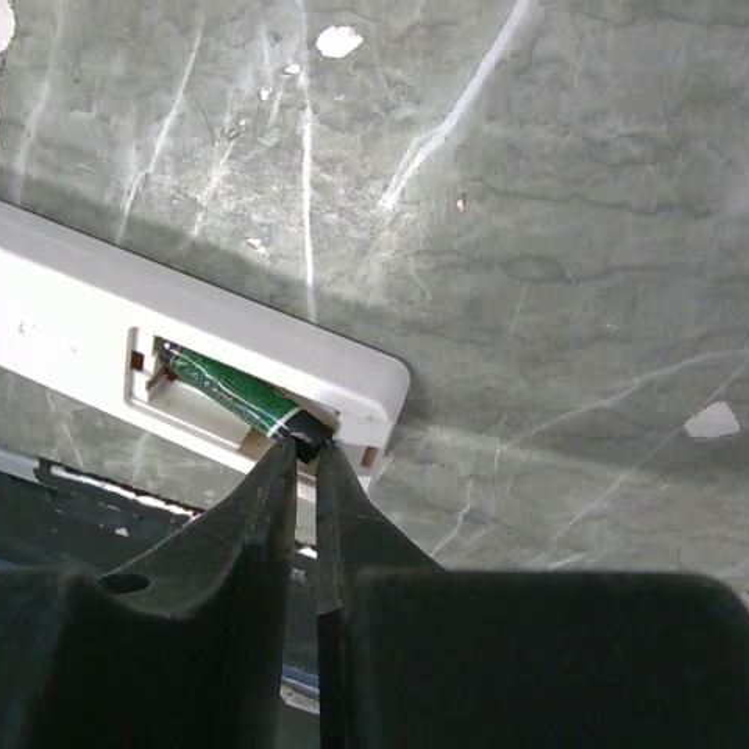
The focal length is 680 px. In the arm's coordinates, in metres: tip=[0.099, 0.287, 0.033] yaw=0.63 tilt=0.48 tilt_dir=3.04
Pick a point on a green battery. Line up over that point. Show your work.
Green battery: pixel (239, 390)
Going straight down, the gripper lands at: (342, 401)
Error right in the picture ≈ -0.016 m
Error up in the picture ≈ 0.013 m
Picture right, in the arm's axes = (cos(yaw), sin(yaw)) = (cos(0.63), sin(0.63)) = (0.808, 0.589)
Picture up, in the arm's axes = (-sin(yaw), cos(yaw)) = (-0.589, 0.808)
Move = error right · picture right + error up · picture up = -0.016 · (0.808, 0.589) + 0.013 · (-0.589, 0.808) = (-0.021, 0.001) m
Target = tip + move = (0.099, 0.287) + (-0.021, 0.001) = (0.078, 0.288) m
Distance to move = √((-0.021)² + 0.001²) = 0.021 m
Lined up before moving (within 0.02 m)? 0.021 ≥ 0.02, so no
